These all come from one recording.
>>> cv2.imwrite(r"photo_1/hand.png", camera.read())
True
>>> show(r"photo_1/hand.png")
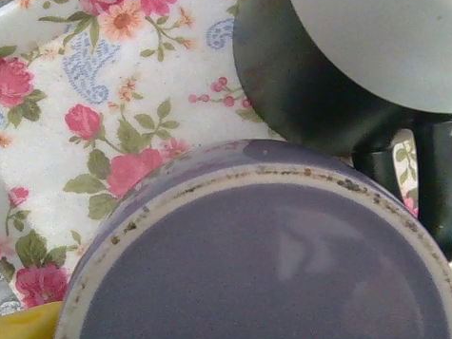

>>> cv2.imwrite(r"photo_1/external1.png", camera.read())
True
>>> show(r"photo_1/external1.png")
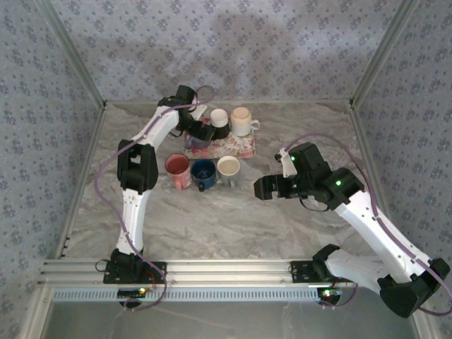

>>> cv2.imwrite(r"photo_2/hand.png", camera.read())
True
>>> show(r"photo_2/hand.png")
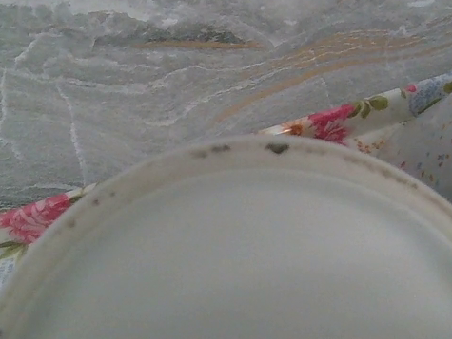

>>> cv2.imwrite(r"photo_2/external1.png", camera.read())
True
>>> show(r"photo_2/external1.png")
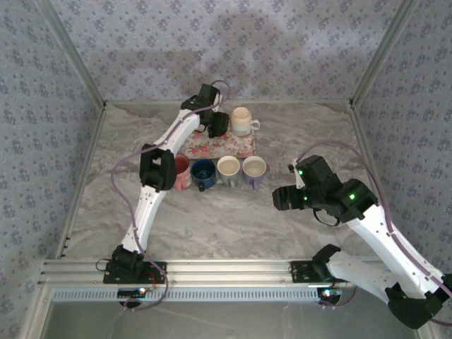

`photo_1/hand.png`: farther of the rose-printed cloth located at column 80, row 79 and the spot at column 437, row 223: The rose-printed cloth located at column 80, row 79.
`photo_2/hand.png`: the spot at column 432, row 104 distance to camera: 150 mm.
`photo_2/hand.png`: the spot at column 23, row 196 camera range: 148 mm.
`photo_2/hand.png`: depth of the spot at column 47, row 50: 159 mm.
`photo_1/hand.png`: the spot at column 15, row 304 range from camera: 149 mm.
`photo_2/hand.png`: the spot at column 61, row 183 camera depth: 149 mm.
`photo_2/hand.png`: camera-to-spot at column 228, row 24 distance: 164 mm.
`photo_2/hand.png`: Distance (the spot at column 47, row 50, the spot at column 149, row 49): 41 mm.
